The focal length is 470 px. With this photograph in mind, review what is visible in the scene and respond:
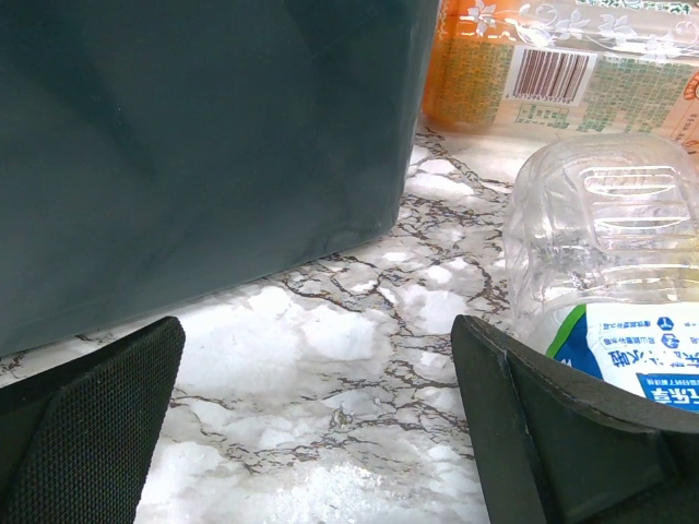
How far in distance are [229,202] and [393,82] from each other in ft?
0.211

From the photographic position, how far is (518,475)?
9.9cm

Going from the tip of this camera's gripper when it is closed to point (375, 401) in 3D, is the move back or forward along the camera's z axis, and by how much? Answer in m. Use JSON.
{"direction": "forward", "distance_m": 0.039}

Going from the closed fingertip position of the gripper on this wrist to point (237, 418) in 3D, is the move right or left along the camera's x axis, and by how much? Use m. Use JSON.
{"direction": "left", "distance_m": 0.034}

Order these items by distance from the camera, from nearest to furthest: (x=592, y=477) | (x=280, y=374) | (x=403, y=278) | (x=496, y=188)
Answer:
(x=592, y=477) → (x=280, y=374) → (x=403, y=278) → (x=496, y=188)

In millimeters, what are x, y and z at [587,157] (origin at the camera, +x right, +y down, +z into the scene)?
(82, -36, 165)

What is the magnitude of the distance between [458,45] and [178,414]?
197 mm

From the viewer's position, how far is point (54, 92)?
101mm

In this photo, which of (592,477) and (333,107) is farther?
(333,107)

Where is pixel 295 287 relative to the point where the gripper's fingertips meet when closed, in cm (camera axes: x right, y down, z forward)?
(-1.4, -0.9, 6.6)

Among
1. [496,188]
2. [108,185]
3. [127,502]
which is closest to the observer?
[127,502]

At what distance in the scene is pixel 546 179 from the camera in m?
0.167

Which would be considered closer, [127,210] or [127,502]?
[127,502]

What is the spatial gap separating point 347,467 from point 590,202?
0.127 m

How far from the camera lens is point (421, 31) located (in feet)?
0.405

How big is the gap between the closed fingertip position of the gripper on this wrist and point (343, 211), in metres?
0.055

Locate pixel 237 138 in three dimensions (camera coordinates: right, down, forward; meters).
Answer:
(-0.031, -0.034, 0.131)

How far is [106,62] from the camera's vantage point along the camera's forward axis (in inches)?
3.90

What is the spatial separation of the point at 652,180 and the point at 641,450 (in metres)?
0.127

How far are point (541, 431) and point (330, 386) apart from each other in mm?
112

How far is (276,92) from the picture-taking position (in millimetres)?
122

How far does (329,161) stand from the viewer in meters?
0.154

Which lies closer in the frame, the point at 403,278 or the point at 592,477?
the point at 592,477

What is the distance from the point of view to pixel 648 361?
12.7cm

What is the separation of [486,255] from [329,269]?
0.238 ft

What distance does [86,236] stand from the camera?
14.6 centimetres

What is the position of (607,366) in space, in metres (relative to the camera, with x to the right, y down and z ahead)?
(0.070, 0.028, 0.129)
